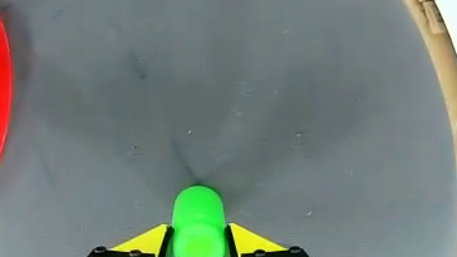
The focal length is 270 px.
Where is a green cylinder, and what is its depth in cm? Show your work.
Pixel: (197, 216)
Opposite edges: (173, 228), (225, 228)
Size in the image = 225 - 173 = 52 px
Actual size: about 2.0 cm
Depth = focal length * actual size / size in the image = 270 * 2.0 / 52 = 10.4 cm
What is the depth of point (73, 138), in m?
0.148
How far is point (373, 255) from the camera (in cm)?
16.3
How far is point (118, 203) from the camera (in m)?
0.151
